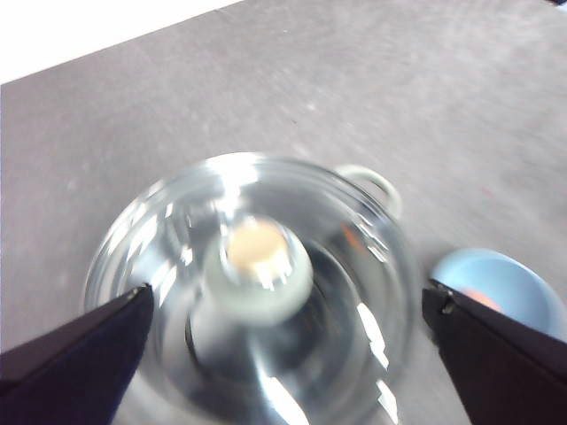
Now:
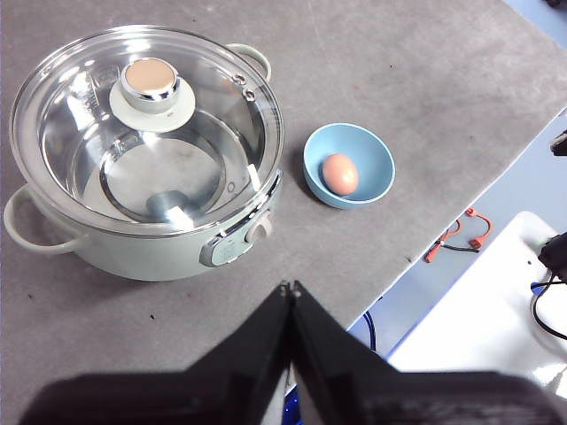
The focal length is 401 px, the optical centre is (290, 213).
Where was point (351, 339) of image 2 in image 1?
on the gripper
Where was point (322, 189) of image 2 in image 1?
hidden
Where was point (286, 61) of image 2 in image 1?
[399, 163]
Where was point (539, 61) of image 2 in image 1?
out of view
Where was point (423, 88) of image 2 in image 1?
out of view
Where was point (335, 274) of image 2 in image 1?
out of view
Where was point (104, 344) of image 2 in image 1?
out of view
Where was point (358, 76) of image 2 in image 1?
[489, 178]
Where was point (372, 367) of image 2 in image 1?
on the gripper
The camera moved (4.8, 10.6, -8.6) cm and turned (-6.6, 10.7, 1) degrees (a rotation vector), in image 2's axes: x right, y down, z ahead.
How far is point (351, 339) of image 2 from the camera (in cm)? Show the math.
Same point in image 1: it moves with the camera, so can't triangulate
Estimated depth ~ 9.2 cm
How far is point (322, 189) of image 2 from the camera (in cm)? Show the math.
Same point in image 1: hidden, so can't triangulate
Estimated depth ~ 48.1 cm
